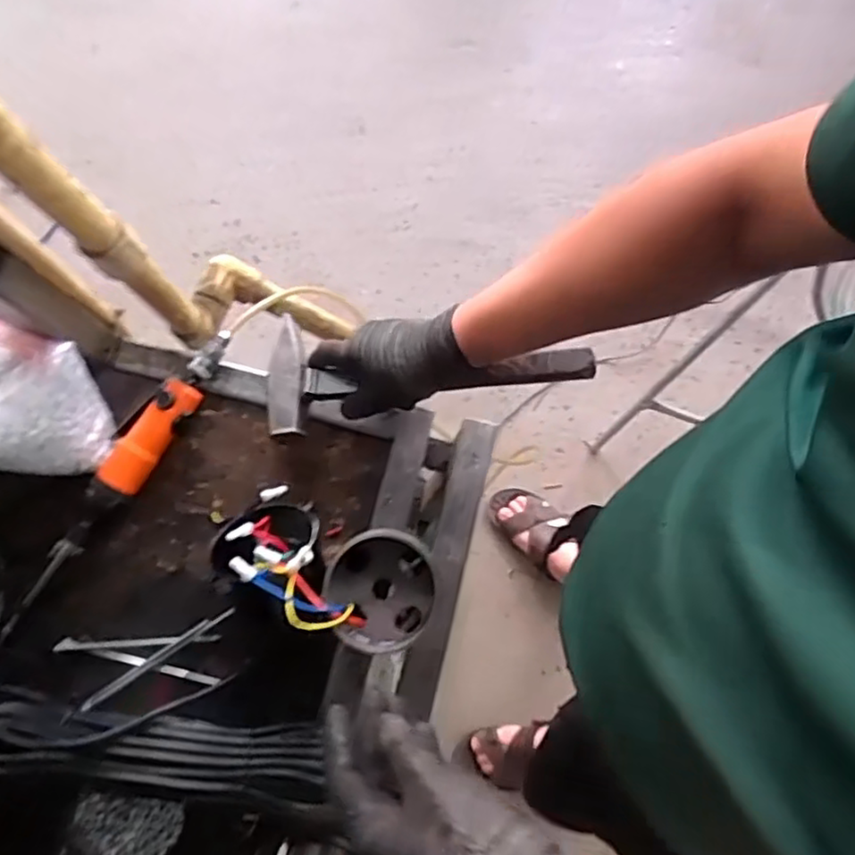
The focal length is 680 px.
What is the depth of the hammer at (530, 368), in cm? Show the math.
Edge pixels: (266, 389), (590, 350)
Actual span parallel to the image plane ≈ 30.7 cm
Span in pixels = √((590 - 266)² + (389 - 350)²) = 326 px
Distance from the camera = focal length · actual span / span in pixels = 680 · 30.7 / 326 = 64.0 cm
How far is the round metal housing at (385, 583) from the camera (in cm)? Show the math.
Edge pixels: (376, 528), (376, 655)
Actual span parallel to the image plane ≈ 10.0 cm
Span in pixels = 655 - 528 = 127 px
Distance from the camera = focal length · actual span / span in pixels = 680 · 10.0 / 127 = 53.5 cm
